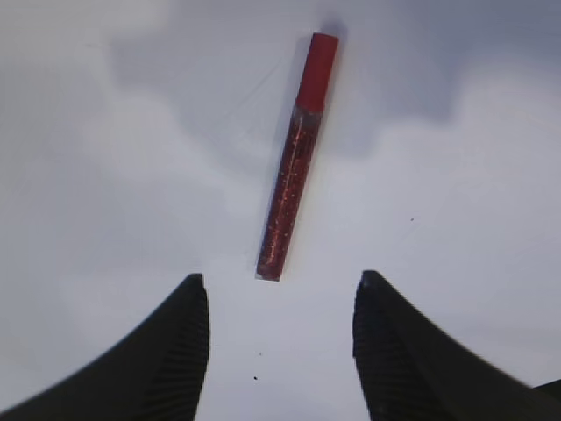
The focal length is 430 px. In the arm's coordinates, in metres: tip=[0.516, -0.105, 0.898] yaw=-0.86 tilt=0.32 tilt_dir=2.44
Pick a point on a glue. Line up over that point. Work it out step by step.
Glue: at (294, 167)
Where the gripper would land: (341, 152)
Gap right in the image ≈ -0.021 m
Gap up in the image ≈ -0.006 m
Image right, in the arm's axes = (cos(yaw), sin(yaw)) = (cos(-0.86), sin(-0.86)) = (0.652, -0.758)
Image up, in the arm's axes = (-sin(yaw), cos(yaw)) = (0.758, 0.652)
Move = gap right × image right + gap up × image up = -0.021 × (0.652, -0.758) + (-0.006) × (0.758, 0.652) = (-0.018, 0.012) m
Target = tip + move = (0.516, -0.105) + (-0.018, 0.012) = (0.498, -0.093) m
Length of the move = √((-0.018)² + 0.012²) = 0.022 m
Lined up already (within 0.02 m)? 0.022 ≥ 0.02, so no
